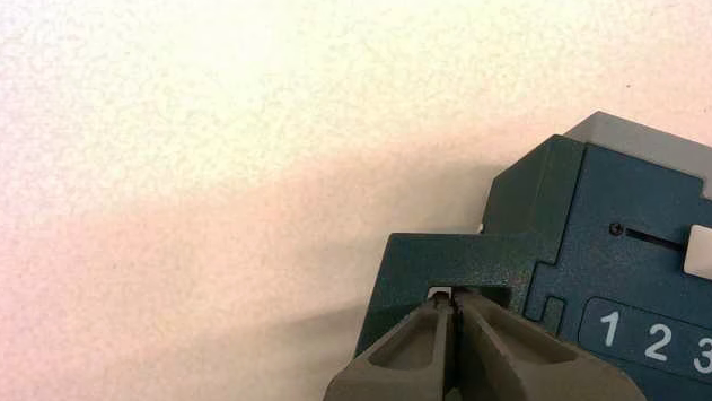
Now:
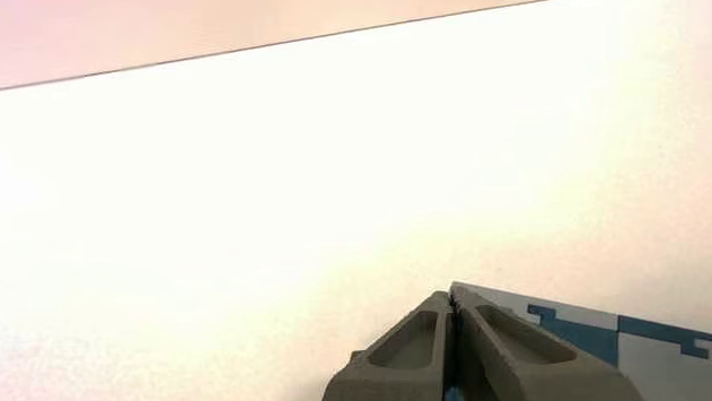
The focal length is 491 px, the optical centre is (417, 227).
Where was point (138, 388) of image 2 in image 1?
[22, 210]
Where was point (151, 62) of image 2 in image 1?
out of view
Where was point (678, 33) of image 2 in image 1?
out of view
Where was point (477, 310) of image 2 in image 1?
on the gripper
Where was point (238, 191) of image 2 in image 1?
out of view
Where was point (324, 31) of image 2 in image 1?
out of view
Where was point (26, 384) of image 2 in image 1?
out of view
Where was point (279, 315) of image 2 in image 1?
[249, 116]
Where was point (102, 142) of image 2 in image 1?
out of view
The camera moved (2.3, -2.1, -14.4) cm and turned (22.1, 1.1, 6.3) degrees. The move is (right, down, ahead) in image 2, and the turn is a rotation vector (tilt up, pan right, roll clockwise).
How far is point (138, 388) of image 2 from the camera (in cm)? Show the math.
Match in image 1: (22, 210)
Lens distortion: small
With the camera's turn undone = (22, 210) rotated by (-22.1, -1.1, -6.3) degrees = (-16, 458)
Parallax in x = -16 - 138 = -154 px
Pixels from centre = -16 - 417 = -433 px
Depth = (focal length * move right - pixels from centre * move ahead) / parallax = (491 * 2.3 - (-433) * (-14.4)) / (-154) = (1129.3 - 6235.2) / (-154) = -5105.9 / (-154) = 33.2 cm
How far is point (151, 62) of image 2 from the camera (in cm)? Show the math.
Match in image 1: out of view, so can't triangulate
Depth ~ 44.7 cm
